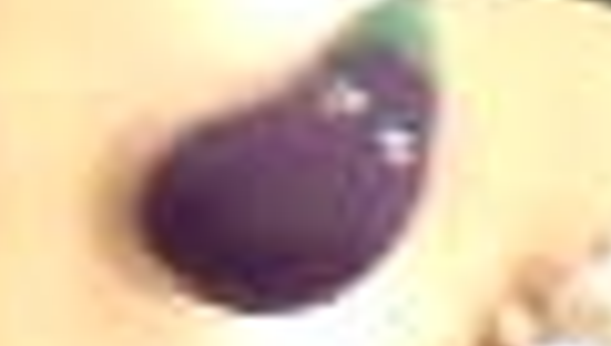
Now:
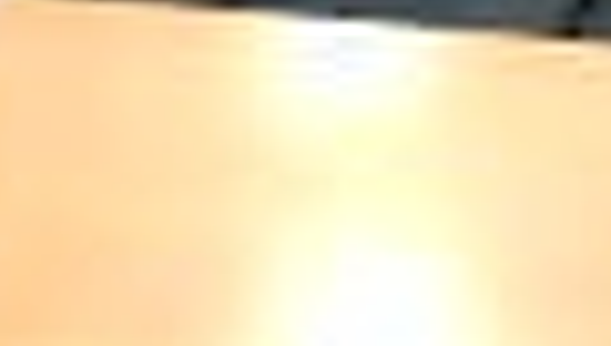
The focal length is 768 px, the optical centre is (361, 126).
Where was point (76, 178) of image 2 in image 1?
[73, 47]
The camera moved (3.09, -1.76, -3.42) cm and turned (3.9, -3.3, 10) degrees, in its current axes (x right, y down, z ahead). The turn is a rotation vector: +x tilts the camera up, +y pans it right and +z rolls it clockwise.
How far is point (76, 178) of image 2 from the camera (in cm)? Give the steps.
In image 1: (73, 47)
Lens distortion: too large to triangulate
Estimated depth ≈ 36.5 cm
